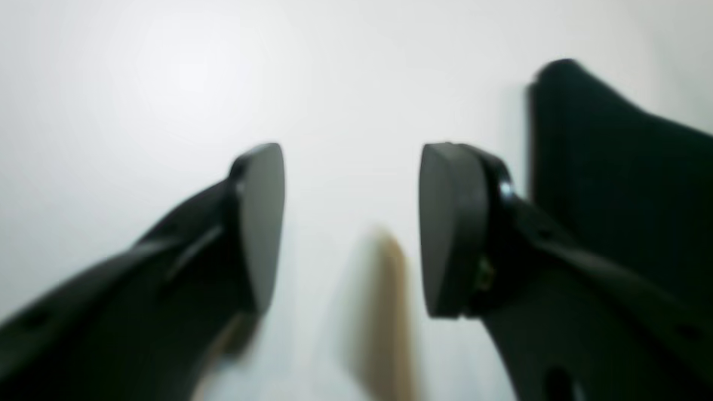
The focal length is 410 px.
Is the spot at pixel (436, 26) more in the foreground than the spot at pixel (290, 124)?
No
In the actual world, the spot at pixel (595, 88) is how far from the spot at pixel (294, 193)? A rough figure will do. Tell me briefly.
About 0.16 m, straight-line.
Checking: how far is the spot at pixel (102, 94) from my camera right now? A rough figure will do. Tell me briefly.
It's about 0.12 m away.
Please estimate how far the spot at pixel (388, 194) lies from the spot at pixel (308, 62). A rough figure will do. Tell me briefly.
About 0.06 m apart.
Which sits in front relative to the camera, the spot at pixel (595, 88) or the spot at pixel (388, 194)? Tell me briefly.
The spot at pixel (388, 194), I think.
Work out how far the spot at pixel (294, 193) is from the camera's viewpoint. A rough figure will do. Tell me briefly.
Somewhere near 0.14 m.
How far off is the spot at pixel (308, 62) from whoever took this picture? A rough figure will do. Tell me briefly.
Estimated at 0.15 m.
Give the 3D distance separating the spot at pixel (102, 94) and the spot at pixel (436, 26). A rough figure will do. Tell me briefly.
Roughly 0.13 m.
